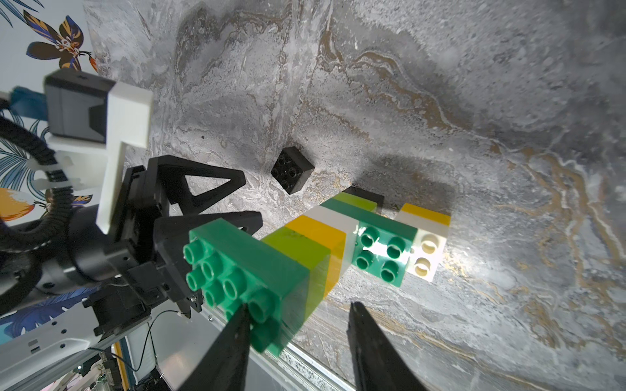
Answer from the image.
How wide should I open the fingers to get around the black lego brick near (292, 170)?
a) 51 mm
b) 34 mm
b
